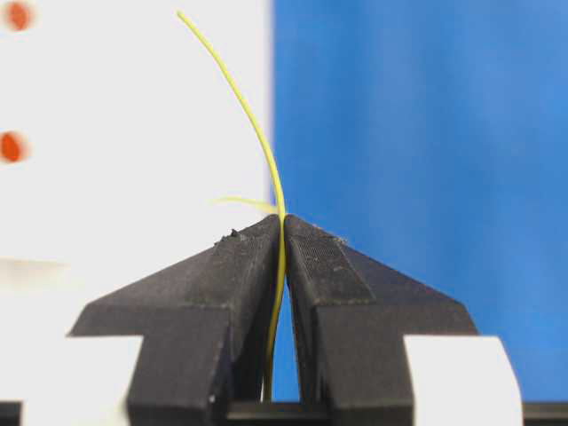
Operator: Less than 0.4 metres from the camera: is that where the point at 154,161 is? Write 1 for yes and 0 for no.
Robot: 1
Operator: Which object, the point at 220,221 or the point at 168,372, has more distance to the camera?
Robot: the point at 220,221
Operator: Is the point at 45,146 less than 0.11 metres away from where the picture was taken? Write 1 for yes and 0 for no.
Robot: 0
